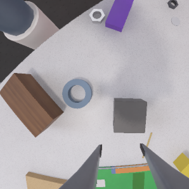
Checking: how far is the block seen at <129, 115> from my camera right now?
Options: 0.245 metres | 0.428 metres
0.245 metres
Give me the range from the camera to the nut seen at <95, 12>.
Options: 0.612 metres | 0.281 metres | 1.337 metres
0.281 metres
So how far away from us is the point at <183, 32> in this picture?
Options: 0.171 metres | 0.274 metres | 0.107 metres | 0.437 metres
0.274 metres
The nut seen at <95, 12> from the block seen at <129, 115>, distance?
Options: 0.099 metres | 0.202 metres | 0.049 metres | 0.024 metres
0.202 metres
